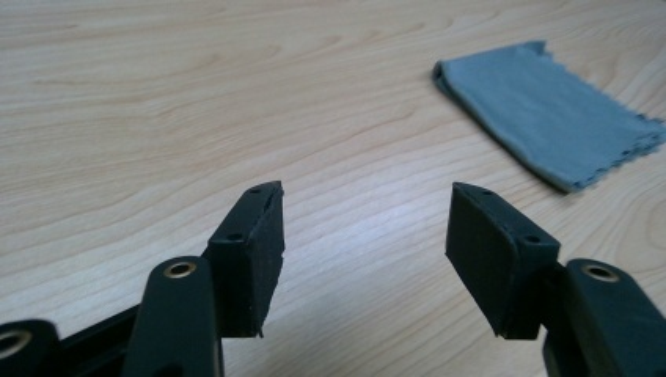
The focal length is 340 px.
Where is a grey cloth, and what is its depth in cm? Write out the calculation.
Location: (569, 132)
Endpoints: (463, 57), (621, 163)
Apparent size = √((621 - 463)² + (163 - 57)²) = 190 px
Real size ≈ 12.4 cm
Distance from the camera = focal length × real size / apparent size = 340 × 12.4 / 190 = 22.2 cm
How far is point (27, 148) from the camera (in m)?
0.158
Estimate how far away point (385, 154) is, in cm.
18.7
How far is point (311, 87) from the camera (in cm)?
21.6
